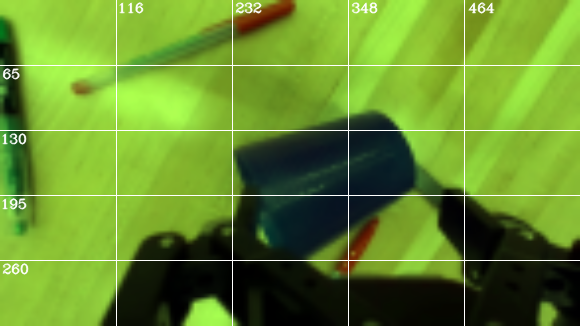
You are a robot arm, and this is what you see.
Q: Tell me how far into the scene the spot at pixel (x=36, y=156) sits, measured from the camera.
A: 8.5 inches
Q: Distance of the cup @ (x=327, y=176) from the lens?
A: 6.8 inches
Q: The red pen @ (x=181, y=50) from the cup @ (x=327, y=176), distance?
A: 5.1 inches
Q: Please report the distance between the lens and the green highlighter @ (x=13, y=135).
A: 8.0 inches
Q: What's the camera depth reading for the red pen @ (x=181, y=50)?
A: 8.5 inches
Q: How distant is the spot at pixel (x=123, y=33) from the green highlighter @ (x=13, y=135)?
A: 3.6 inches
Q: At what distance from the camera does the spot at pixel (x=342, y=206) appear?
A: 6.9 inches
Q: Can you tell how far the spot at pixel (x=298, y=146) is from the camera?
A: 7.1 inches
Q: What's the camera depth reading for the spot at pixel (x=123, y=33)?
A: 8.4 inches
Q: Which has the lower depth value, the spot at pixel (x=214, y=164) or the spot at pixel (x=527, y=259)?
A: The spot at pixel (x=527, y=259)
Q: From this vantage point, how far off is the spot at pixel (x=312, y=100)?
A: 9.6 inches
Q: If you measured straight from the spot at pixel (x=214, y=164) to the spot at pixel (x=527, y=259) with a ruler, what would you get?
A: 7.5 inches
